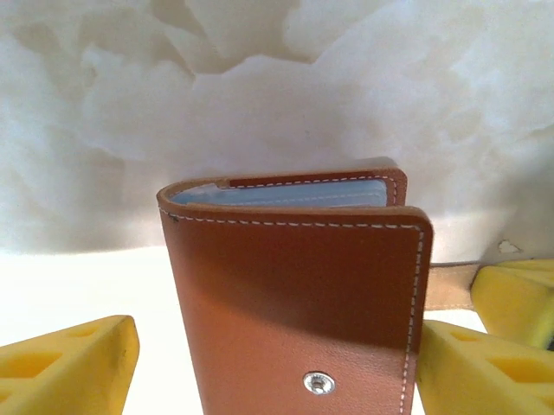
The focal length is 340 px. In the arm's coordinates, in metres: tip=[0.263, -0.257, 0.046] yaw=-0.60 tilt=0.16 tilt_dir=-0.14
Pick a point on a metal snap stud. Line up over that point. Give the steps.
Metal snap stud: at (318, 382)
Where the gripper would land: (274, 334)
Error right in the picture ≈ 0.011 m
Error up in the picture ≈ -0.008 m
Picture right, in the arm's axes = (cos(yaw), sin(yaw)) = (cos(-0.60), sin(-0.60)) = (0.825, -0.565)
Picture up, in the arm's axes = (-sin(yaw), cos(yaw)) = (0.565, 0.825)
Move = error right × picture right + error up × picture up = 0.011 × (0.825, -0.565) + (-0.008) × (0.565, 0.825) = (0.005, -0.013) m
Target = tip + move = (0.263, -0.257) + (0.005, -0.013) = (0.268, -0.270) m
Distance to move = √(0.005² + (-0.013)²) = 0.014 m
Already lined up (within 0.02 m)? 0.014 < 0.02, so yes
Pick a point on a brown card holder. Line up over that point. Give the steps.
Brown card holder: at (300, 272)
Where the gripper would land: (274, 334)
Error right in the picture ≈ 0.005 m
Error up in the picture ≈ 0.025 m
Picture right, in the arm's axes = (cos(yaw), sin(yaw)) = (cos(-0.60), sin(-0.60)) = (0.825, -0.565)
Picture up, in the arm's axes = (-sin(yaw), cos(yaw)) = (0.565, 0.825)
Move = error right × picture right + error up × picture up = 0.005 × (0.825, -0.565) + 0.025 × (0.565, 0.825) = (0.018, 0.018) m
Target = tip + move = (0.263, -0.257) + (0.018, 0.018) = (0.281, -0.239) m
Distance to move = √(0.018² + 0.018²) = 0.025 m
Already lined up (within 0.02 m)? 0.025 ≥ 0.02, so no
